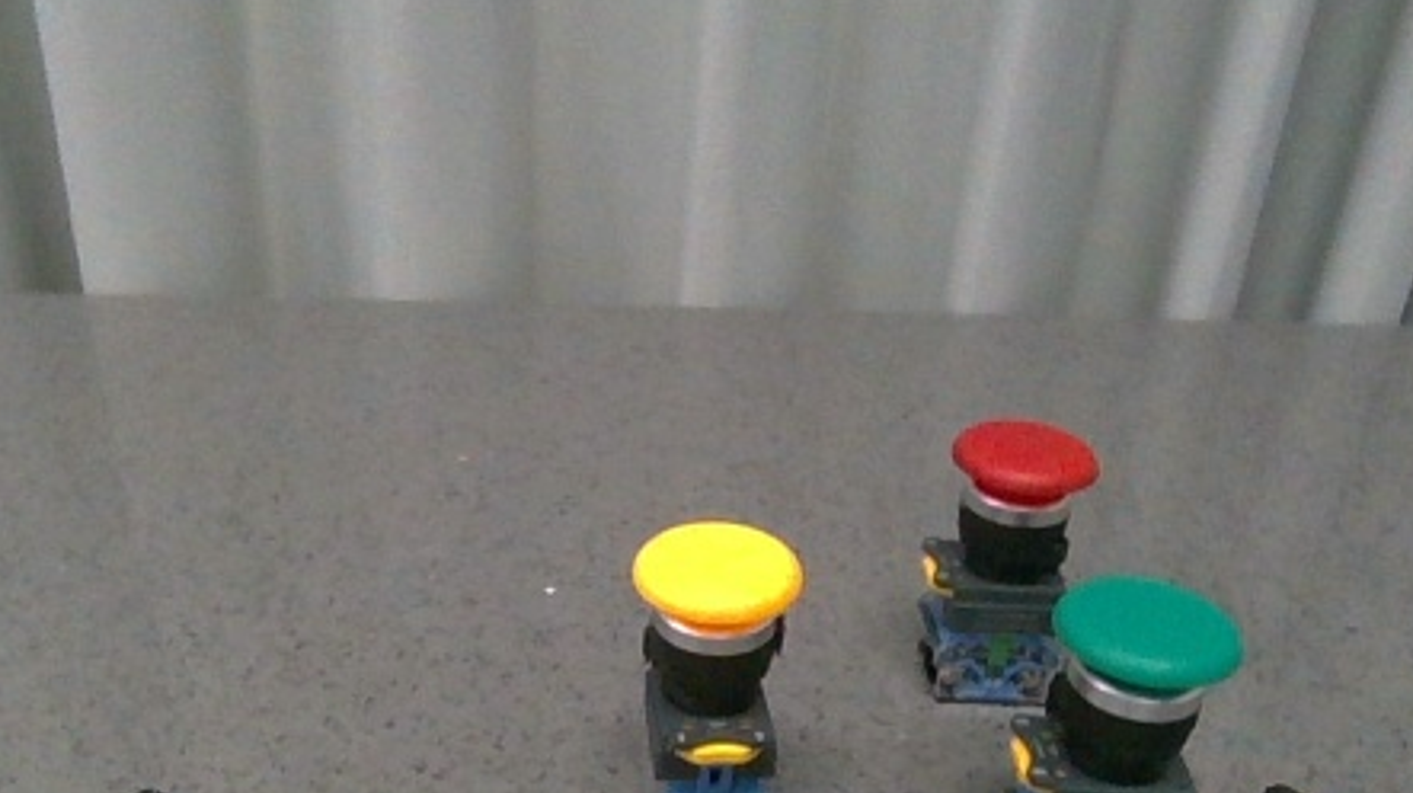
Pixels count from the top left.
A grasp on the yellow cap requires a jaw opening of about 3.9 centimetres.
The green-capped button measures 3.7 centimetres across.
